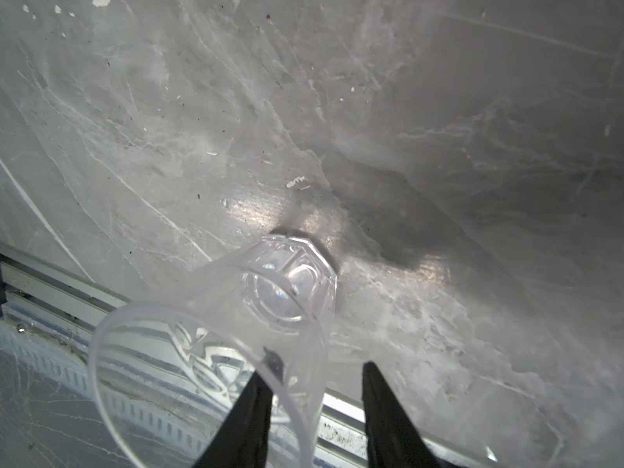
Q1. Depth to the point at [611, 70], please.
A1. The camera is 4 inches from the point at [611, 70].

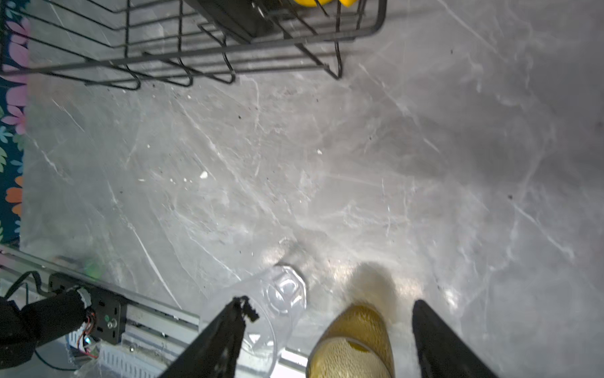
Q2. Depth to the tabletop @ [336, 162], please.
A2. The camera is 10 inches from the tabletop @ [336, 162].

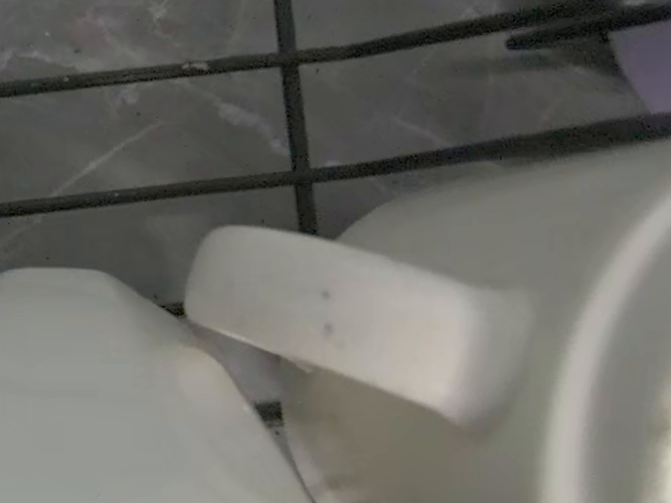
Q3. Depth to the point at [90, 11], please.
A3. The camera is 6 inches from the point at [90, 11].

